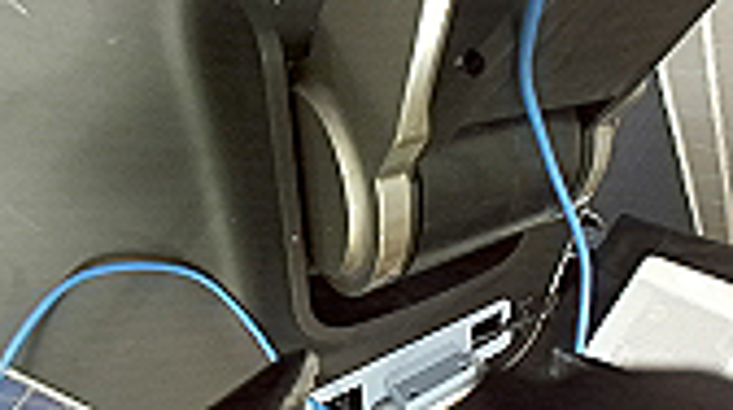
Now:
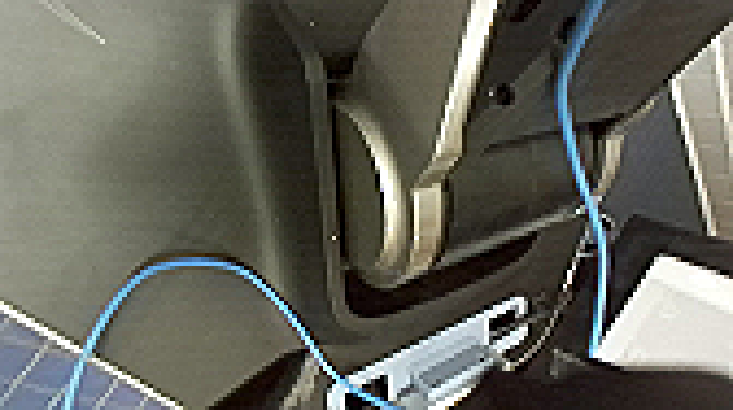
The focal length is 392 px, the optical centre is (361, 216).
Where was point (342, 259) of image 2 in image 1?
[307, 263]
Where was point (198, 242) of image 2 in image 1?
[144, 241]
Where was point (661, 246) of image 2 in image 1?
[649, 246]
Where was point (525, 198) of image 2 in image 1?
[508, 196]
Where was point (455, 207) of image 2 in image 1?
[427, 202]
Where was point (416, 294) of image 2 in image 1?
[392, 300]
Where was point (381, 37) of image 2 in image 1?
[342, 8]
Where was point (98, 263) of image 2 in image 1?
[22, 266]
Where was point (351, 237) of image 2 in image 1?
[316, 239]
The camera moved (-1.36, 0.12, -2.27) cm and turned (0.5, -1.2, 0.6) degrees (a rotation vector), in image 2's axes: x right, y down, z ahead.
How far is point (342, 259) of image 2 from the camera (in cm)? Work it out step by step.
Match in image 1: (307, 263)
Lens distortion: small
Corrected for the turn = (307, 263) rotated by (-0.5, 1.2, -0.6) degrees = (316, 267)
Parallax in x = 316 - 342 = -26 px
Pixels from centre = 316 - 361 = -45 px
Depth = (focal length * move right - pixels from centre * move ahead) / parallax = (392 * (-1.36) - (-45) * (-2.27)) / (-26) = (-533.12 - 102.15) / (-26) = -635.27 / (-26) = 24.4 cm
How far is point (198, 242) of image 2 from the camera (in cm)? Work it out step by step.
Match in image 1: (144, 241)
Lens distortion: small
Corrected for the turn = (144, 241) rotated by (-0.5, 1.2, -0.6) degrees = (155, 246)
Parallax in x = 155 - 198 = -43 px
Pixels from centre = 155 - 361 = -206 px
Depth = (focal length * move right - pixels from centre * move ahead) / parallax = (392 * (-1.36) - (-206) * (-2.27)) / (-43) = (-533.12 - 467.62) / (-43) = -1000.74 / (-43) = 23.3 cm
